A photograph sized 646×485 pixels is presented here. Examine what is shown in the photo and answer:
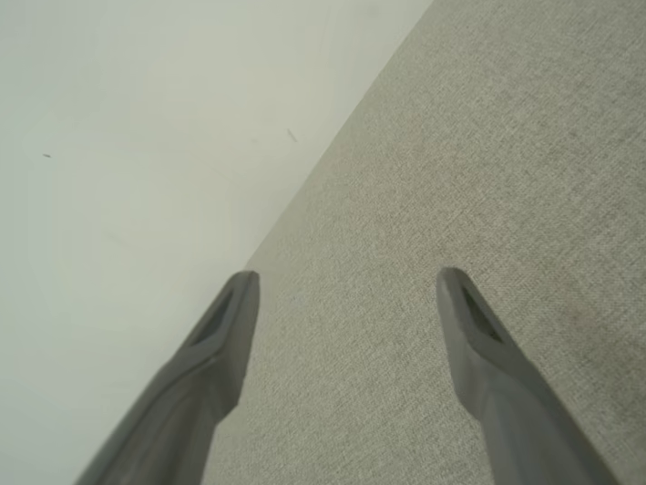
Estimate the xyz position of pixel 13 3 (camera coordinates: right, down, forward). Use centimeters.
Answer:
(-34.3, -26.6, 53.7)

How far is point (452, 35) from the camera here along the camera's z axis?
0.983 feet

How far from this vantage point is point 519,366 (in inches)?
3.04

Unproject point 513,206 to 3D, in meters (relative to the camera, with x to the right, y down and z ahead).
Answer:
(0.080, -0.015, 0.182)

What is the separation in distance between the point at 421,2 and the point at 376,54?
0.077 m

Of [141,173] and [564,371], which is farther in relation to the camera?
[141,173]

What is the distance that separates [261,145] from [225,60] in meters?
0.113

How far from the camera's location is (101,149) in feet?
2.070

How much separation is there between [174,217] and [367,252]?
19.32 inches

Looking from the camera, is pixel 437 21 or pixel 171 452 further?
pixel 437 21

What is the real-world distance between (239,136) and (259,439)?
1.458ft

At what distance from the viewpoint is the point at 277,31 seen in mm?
560

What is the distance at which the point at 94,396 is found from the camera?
0.875m

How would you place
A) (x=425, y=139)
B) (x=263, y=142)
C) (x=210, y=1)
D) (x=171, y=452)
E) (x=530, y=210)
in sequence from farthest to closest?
(x=263, y=142)
(x=210, y=1)
(x=425, y=139)
(x=530, y=210)
(x=171, y=452)

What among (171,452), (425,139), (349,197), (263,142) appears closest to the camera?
(171,452)

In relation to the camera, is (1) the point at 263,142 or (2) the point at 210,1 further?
(1) the point at 263,142

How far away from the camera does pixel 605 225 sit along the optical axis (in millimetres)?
144

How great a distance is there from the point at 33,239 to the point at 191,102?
12.95 inches

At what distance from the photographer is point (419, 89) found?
30.2 centimetres

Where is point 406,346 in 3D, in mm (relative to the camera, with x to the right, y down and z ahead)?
(39, 48, 200)

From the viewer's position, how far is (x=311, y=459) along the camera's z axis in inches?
8.91

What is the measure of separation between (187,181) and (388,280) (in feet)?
1.615

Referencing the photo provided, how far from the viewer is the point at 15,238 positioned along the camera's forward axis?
698mm
